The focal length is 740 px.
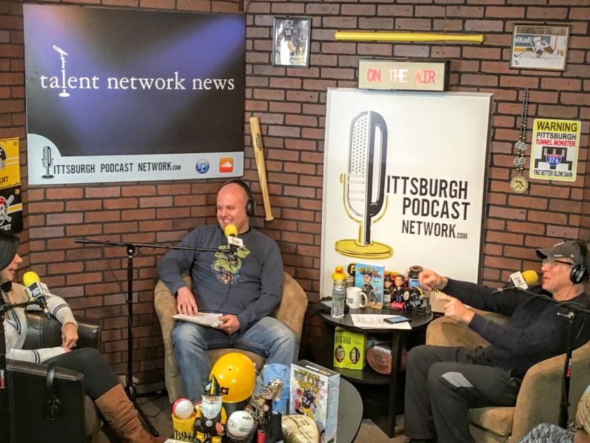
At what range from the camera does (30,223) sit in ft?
14.2

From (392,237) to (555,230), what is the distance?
3.23 ft

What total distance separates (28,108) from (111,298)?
4.15 ft

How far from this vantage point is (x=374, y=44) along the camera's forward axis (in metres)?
4.60

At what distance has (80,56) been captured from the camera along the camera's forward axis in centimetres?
431

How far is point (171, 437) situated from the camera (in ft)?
13.6

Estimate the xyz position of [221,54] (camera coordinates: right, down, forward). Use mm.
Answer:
(-465, -1060, 4709)

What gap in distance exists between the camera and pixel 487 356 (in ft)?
12.8

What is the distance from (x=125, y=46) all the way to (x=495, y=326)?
105 inches

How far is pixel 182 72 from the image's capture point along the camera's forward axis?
15.1 feet

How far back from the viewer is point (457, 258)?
462 centimetres

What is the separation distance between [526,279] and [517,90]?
1214mm

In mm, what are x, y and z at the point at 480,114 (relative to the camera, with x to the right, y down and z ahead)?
(1110, -638, 4421)

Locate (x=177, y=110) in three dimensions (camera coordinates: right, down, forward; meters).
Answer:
(-0.74, -0.69, 4.63)

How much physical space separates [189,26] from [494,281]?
2457 millimetres

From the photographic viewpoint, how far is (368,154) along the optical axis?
470cm

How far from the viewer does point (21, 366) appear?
3.23m

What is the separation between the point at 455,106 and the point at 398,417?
1.93 m
